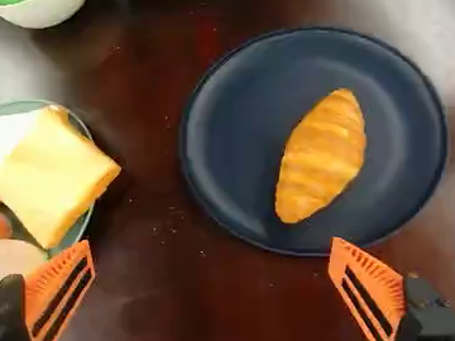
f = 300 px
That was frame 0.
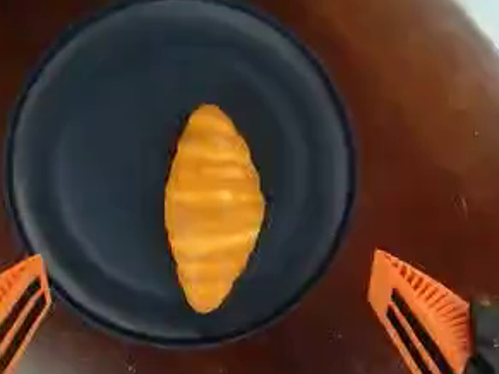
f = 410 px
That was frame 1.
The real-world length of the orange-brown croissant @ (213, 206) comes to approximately 14.2 cm.
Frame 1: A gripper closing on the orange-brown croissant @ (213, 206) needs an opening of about 6.9 cm.
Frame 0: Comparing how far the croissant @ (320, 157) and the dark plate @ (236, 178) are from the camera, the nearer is the croissant.
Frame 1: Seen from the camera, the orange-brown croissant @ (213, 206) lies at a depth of 26.6 cm.
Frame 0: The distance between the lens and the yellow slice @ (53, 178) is 31.4 cm.
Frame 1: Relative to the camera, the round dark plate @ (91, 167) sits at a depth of 31.4 cm.
